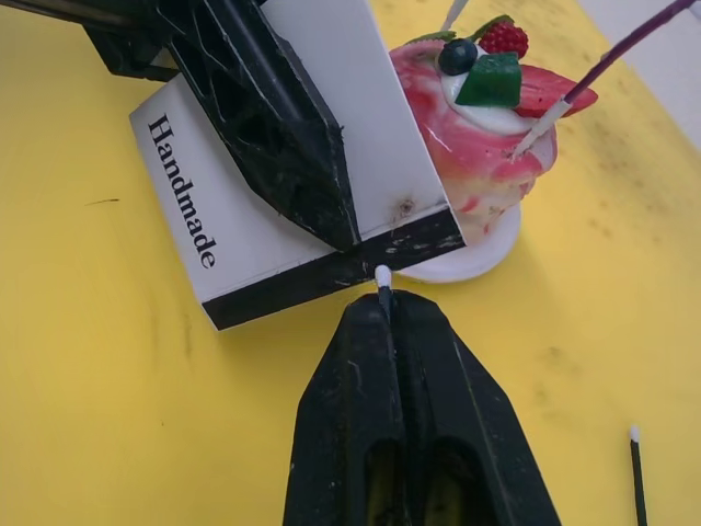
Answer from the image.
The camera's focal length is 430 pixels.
Seen from the camera, the matchbox located at 219,219 lies at a depth of 0.13 metres.
distance from the matchbox located at 219,219 to pixel 594,240 is roughly 0.23 metres
The distance separating pixel 21,332 and pixel 66,433 is roughly 0.04 metres.
Pixel 21,332 lies at roughly 0.15 metres from the camera.
Of pixel 457,146 and pixel 205,240, the more distant from the viewpoint is pixel 457,146.
